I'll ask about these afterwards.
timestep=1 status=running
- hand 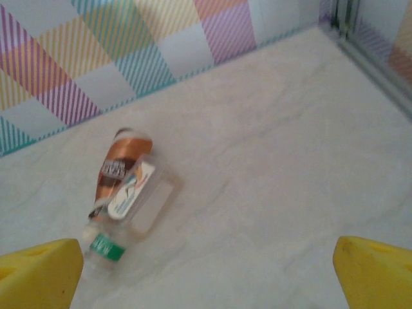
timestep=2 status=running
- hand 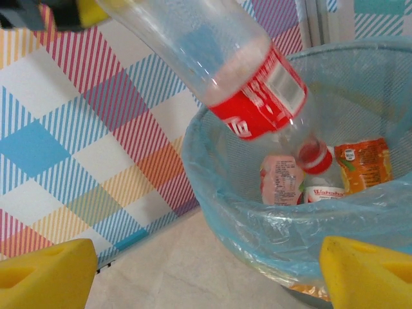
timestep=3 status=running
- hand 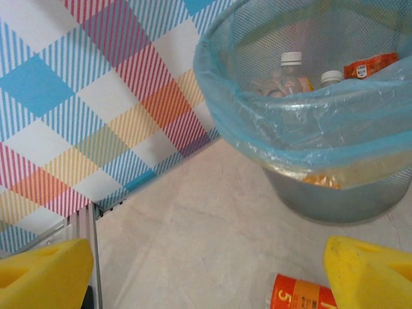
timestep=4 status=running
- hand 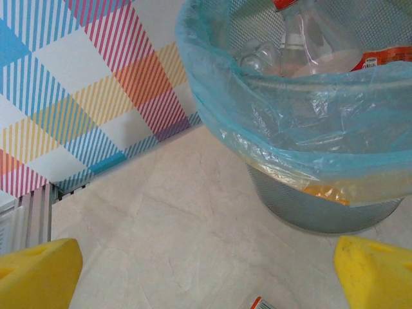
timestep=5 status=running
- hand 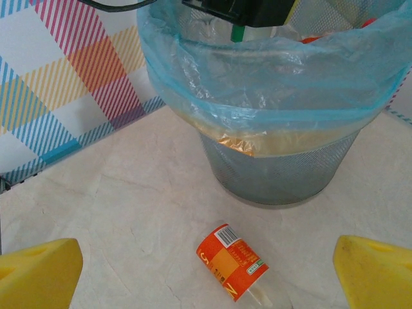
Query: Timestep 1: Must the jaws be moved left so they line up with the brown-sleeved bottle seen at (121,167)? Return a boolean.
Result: True
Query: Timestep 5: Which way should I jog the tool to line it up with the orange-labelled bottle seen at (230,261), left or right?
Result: Right.
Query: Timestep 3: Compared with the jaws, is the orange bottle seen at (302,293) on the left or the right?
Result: Right.
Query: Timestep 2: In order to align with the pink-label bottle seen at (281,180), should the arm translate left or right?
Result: Right.
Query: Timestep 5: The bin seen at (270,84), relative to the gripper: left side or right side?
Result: Right.
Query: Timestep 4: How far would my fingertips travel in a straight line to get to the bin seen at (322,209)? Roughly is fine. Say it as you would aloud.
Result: Twenty-three centimetres.
